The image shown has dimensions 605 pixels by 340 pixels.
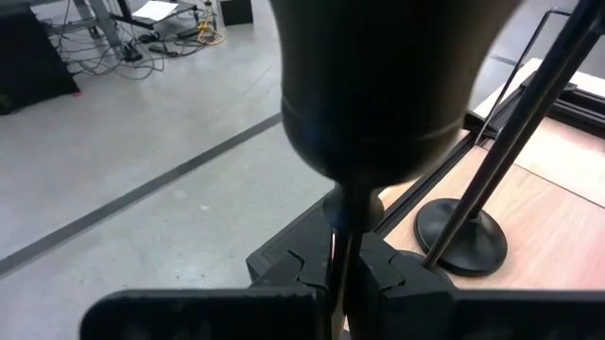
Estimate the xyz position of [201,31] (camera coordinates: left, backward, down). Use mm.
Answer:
(902, -2654, -1236)

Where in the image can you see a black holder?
[379, 85]

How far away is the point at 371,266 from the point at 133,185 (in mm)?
1608

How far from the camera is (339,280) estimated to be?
78 mm

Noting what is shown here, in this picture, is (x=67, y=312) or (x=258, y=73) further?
(x=258, y=73)

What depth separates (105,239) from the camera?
1245mm

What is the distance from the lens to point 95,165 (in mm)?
1533

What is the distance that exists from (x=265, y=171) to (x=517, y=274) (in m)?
1.35

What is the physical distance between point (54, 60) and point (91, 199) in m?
1.12

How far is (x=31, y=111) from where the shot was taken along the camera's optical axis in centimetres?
185.1

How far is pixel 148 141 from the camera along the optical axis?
65.73 inches

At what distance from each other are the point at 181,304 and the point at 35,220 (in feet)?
5.66

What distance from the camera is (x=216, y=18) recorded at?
9.278 ft

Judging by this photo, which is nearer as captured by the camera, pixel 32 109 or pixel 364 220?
pixel 364 220

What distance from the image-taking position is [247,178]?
58.35 inches

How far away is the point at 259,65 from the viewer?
7.432ft

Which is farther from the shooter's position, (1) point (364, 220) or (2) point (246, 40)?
(2) point (246, 40)

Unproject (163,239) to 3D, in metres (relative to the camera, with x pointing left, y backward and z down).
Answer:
(0.583, -1.249, 0.272)
